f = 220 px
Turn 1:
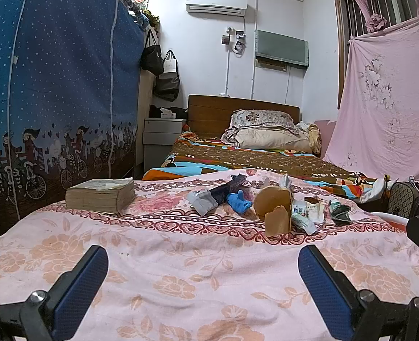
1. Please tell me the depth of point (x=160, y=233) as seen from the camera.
About 23.2 cm
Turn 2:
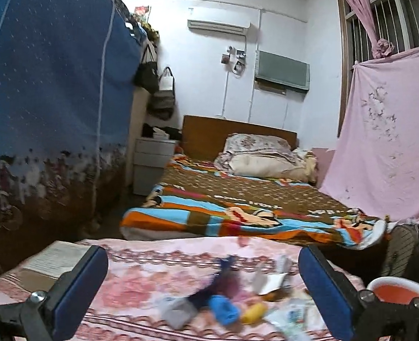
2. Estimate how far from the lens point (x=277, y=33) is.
About 250.6 cm
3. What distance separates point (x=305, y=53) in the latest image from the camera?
About 255.6 cm
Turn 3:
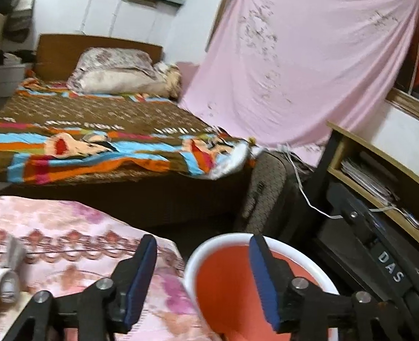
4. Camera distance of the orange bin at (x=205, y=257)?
About 32.1 cm
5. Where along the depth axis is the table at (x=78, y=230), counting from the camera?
About 22.4 cm
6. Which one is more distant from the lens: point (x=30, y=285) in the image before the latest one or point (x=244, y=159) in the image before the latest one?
Point (x=244, y=159) in the image before the latest one
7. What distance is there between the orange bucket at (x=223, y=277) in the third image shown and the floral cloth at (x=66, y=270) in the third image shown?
About 28.6 cm
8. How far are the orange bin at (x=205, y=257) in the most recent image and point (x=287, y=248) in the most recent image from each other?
About 17.7 cm
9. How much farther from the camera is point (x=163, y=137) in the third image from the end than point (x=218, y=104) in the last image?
74.9 cm
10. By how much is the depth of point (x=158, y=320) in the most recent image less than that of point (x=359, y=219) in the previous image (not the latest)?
82.1 cm
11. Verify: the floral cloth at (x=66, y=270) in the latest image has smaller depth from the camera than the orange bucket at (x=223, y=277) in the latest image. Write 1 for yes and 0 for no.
1
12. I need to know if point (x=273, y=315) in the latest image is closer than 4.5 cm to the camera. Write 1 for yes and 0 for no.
0
